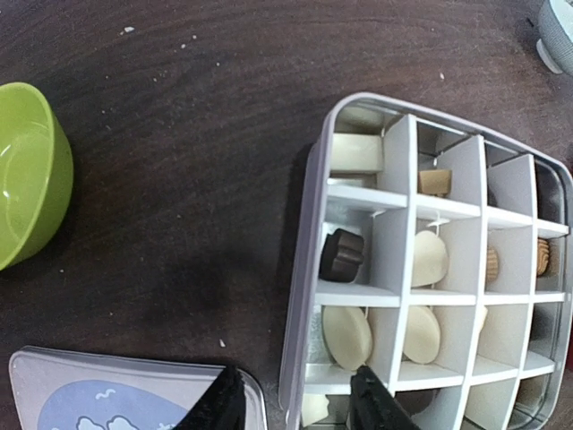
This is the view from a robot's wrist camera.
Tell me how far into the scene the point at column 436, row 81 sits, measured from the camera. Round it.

Approximately 20 centimetres

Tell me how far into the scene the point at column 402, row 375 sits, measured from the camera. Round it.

Approximately 13 centimetres

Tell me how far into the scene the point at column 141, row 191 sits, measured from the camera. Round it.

Approximately 17 centimetres

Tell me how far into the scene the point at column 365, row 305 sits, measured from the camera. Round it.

Approximately 13 centimetres

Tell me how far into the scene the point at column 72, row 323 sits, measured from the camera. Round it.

Approximately 15 centimetres

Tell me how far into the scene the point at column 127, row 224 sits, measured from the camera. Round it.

Approximately 16 centimetres

